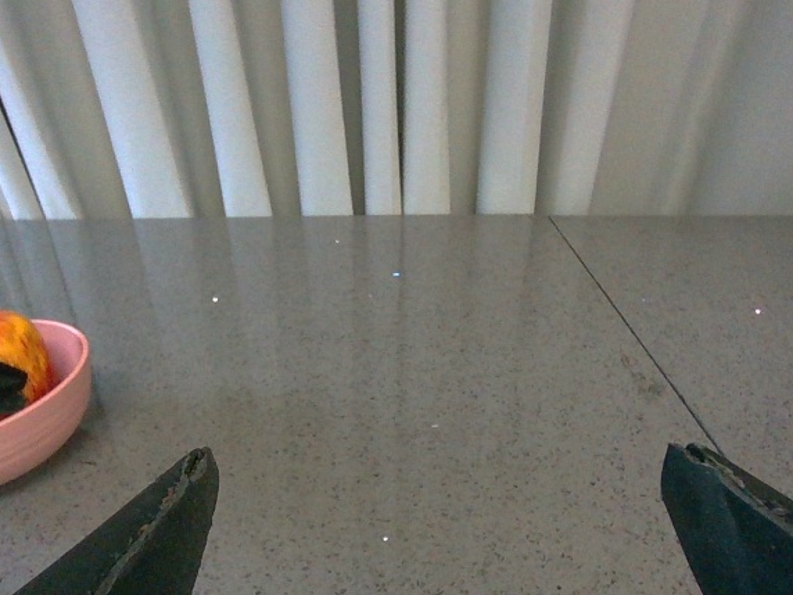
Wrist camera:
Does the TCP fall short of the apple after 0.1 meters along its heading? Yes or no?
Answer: yes
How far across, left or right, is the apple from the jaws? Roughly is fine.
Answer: left 0.23 meters
